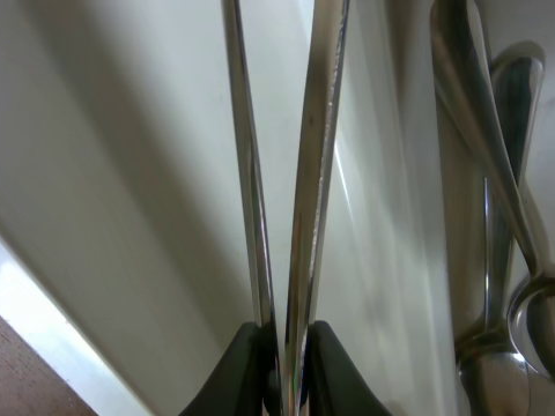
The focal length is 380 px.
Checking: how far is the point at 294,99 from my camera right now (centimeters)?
Close to 12 centimeters.

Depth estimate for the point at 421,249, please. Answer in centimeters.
About 15 centimeters.

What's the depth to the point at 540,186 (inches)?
Around 6 inches.

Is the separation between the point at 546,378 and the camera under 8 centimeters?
no

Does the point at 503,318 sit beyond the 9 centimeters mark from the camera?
yes

